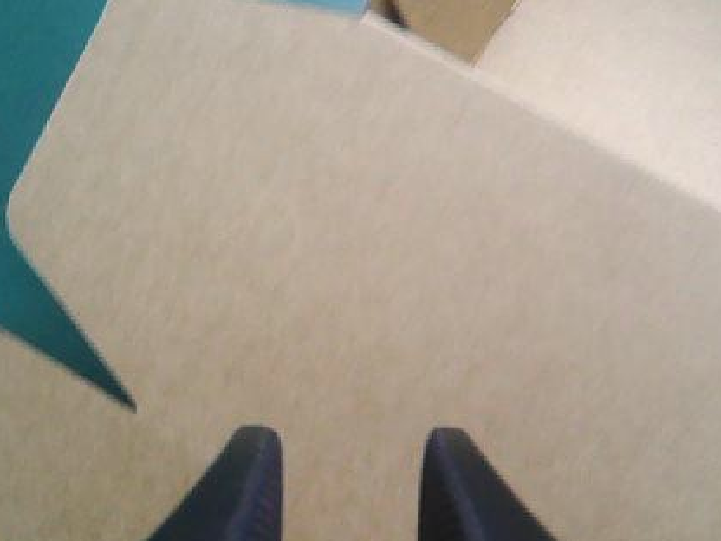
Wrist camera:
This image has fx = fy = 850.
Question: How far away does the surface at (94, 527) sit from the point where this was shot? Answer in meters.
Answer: 0.345 m.

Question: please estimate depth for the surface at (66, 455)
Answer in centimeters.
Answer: 35.1 cm.

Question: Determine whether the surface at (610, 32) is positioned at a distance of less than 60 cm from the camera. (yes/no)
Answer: Yes.

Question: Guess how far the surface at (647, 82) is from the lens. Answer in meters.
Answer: 0.385 m.

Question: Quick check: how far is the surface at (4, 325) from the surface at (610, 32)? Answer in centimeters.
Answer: 30.4 cm.

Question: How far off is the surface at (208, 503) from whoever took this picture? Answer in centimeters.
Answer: 9.4 cm.

